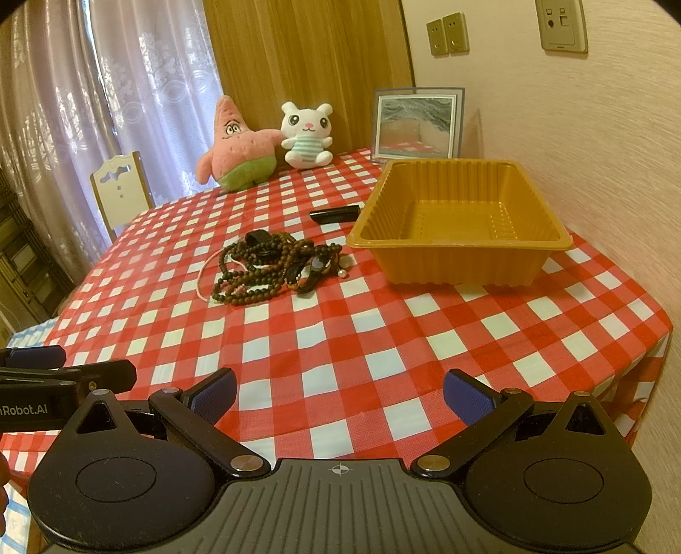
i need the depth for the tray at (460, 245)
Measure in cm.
25 centimetres
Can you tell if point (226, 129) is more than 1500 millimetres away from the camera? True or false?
false
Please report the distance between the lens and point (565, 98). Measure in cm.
27 centimetres
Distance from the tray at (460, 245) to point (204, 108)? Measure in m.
1.60 metres
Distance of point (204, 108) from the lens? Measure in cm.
131 centimetres
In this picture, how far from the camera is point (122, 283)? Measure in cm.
46 centimetres
